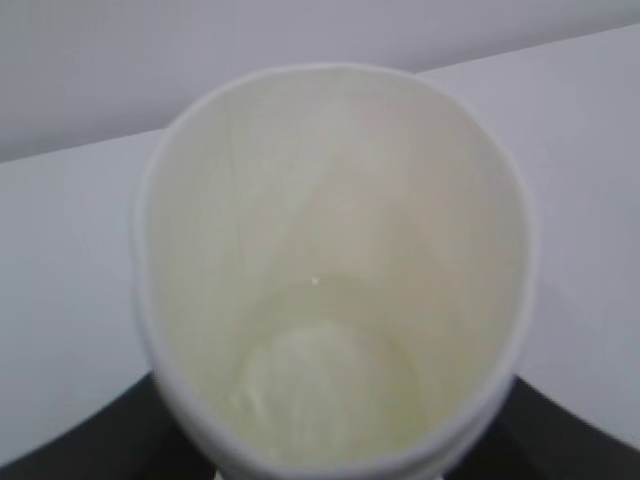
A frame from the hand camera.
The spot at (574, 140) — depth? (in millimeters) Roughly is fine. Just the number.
293
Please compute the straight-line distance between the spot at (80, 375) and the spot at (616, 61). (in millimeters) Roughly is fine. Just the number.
398
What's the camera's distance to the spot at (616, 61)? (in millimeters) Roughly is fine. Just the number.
365
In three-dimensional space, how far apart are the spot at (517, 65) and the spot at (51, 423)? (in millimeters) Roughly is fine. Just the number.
368
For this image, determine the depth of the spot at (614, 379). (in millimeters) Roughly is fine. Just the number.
176
